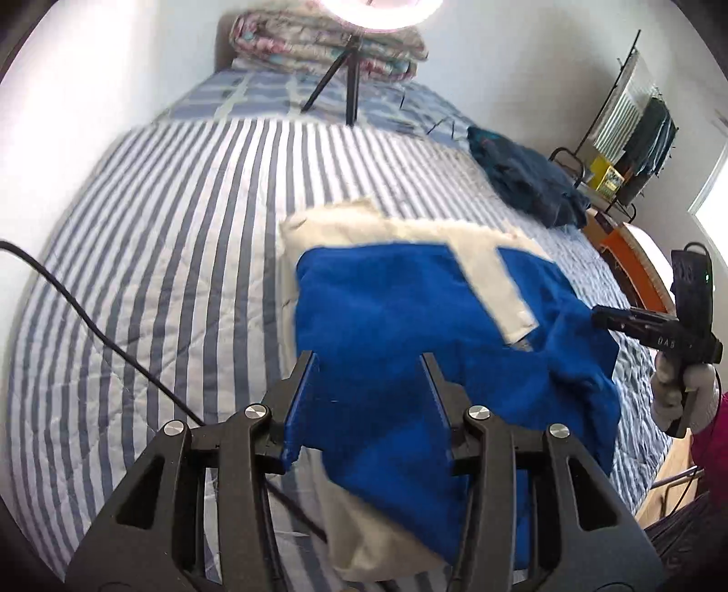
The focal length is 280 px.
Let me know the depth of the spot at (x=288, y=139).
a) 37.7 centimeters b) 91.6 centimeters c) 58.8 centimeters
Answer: a
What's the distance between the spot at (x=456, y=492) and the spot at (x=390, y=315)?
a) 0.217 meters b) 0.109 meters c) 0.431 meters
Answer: b
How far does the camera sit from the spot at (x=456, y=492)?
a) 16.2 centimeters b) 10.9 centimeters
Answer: b
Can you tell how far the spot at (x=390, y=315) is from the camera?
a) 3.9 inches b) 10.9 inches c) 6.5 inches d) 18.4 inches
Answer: c
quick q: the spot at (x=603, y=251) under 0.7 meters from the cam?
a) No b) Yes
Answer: a
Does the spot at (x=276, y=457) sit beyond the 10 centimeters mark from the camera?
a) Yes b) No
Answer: b
